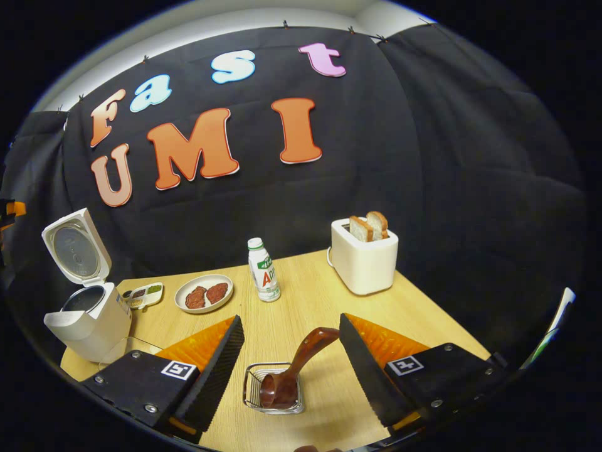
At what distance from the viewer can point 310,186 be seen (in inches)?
28.71

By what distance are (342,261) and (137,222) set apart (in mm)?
867

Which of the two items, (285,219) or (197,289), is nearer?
(197,289)

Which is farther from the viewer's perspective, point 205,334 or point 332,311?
point 332,311

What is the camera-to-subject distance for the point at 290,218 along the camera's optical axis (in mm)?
760

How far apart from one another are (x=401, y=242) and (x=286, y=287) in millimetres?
570

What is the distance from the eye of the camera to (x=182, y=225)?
2.339ft

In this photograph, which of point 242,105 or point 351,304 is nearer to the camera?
point 351,304

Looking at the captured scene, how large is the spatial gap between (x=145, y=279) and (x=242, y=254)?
508 mm

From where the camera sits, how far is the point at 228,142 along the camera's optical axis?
2.073 ft

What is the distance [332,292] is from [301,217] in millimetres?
361

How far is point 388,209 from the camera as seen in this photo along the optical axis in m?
0.784

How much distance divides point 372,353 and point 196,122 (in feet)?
2.757

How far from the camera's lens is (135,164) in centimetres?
59.1

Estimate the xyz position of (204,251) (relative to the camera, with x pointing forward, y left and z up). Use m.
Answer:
(0.763, 0.406, -0.121)

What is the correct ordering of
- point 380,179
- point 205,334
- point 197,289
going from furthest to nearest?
point 380,179
point 197,289
point 205,334

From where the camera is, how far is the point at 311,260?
2.350ft

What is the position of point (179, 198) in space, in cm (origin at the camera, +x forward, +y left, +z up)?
(67.5, 47.8, 12.5)

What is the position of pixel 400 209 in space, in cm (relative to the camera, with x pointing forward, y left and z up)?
(78.6, -43.1, 7.9)

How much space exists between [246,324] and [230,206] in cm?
48.4

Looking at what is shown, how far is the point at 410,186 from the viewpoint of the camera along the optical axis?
0.755 meters

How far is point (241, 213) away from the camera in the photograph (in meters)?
0.729

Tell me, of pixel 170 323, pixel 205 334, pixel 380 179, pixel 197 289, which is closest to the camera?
pixel 205 334
